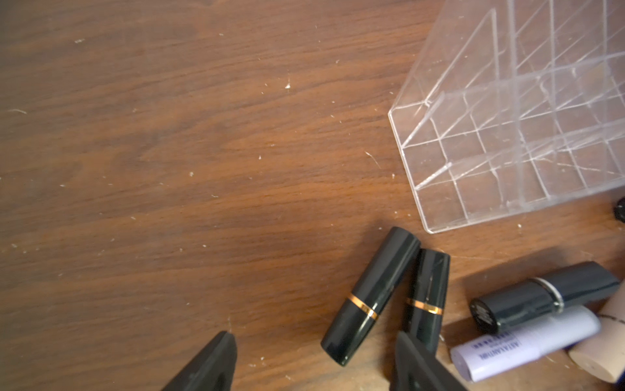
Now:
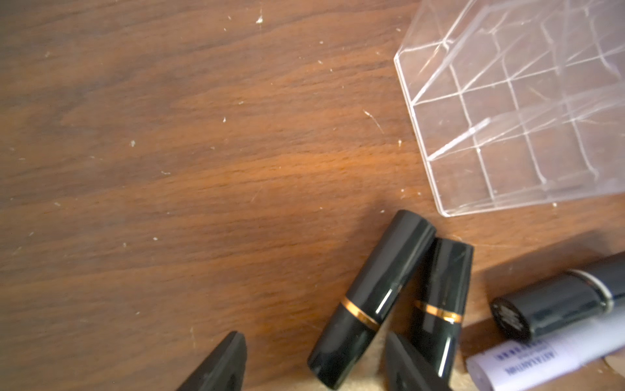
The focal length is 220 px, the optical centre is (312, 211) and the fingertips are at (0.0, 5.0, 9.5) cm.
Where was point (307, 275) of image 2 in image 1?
[320, 277]
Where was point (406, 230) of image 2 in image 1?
[397, 242]
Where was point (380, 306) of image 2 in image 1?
[377, 302]
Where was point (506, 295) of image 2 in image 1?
[481, 297]
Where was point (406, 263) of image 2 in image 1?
[397, 267]
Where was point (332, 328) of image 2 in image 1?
[339, 321]
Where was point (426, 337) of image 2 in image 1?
[415, 327]
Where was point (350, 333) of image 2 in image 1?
[353, 326]
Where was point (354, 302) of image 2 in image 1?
[358, 298]
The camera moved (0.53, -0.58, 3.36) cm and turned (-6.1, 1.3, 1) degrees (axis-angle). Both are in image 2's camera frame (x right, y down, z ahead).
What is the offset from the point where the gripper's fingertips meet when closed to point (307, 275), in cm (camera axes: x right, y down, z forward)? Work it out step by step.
In image 1: (320, 277)
Lens distortion: small
Corrected for the turn = (320, 277) rotated by (6.1, -1.3, -1) degrees = (316, 252)
Shift in y = 252 - 275 = -23 px
Pixels from centre = 252 - 211 = 41 px
Depth = (focal length * move down - pixels from centre * move ahead) / shift = (220 * (-0.58) - 41 * 3.36) / (-23) = (-127.6 - 137.76) / (-23) = -265.36 / (-23) = 11.5 cm
Right of the camera ≈ -0.3 cm
Down from the camera ≈ 3.1 cm
Offset = (right, down, depth) - fingertips = (-0.3, 3.1, 11.5) - (0.0, 5.0, 9.5) = (-0.3, -1.9, 2.0) cm
Would the fingertips close on that exact spot? no
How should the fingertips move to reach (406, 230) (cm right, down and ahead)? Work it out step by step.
In image 1: (397, 242)
Lens distortion: small
Corrected for the turn = (397, 242) rotated by (6.1, -1.3, -1) degrees = (391, 217)
Shift in x = 391 - 406 = -15 px
Pixels from centre = 391 - 312 = 79 px
Depth = (focal length * move right - pixels from centre * move ahead) / shift = (220 * 0.53 - 79 * 3.36) / (-15) = (116.6 - 265.44) / (-15) = -148.84 / (-15) = 9.9 cm
Right of the camera = (x - centre x) * depth / focal length = (406 - 312) * 9.9 / 220 = 4.2 cm
Down from the camera = (y - centre y) * depth / focal length = (230 - 211) * 9.9 / 220 = 0.9 cm
Offset = (right, down, depth) - fingertips = (4.2, 0.9, 9.9) - (0.0, 5.0, 9.5) = (4.2, -4.1, 0.4) cm
Would the fingertips close on that exact spot? no
